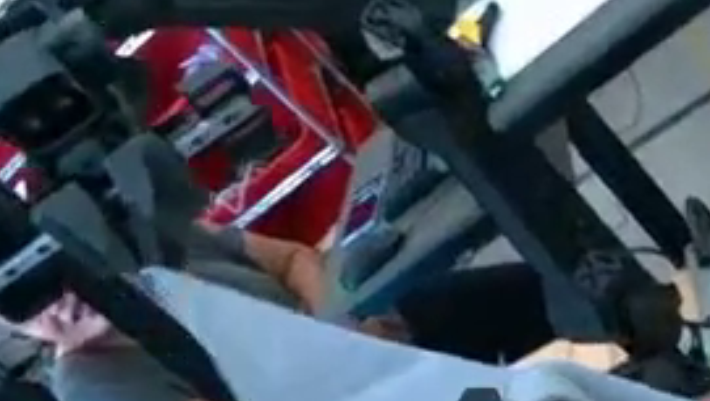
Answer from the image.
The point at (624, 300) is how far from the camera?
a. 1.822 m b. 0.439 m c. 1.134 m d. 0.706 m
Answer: d.
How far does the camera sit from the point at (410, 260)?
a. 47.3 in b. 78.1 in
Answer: a.
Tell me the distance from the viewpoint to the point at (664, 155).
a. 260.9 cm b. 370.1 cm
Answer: a.
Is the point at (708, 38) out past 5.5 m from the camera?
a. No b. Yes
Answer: a.
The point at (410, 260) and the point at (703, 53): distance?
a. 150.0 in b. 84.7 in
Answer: b.
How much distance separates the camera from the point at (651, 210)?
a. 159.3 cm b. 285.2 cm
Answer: a.
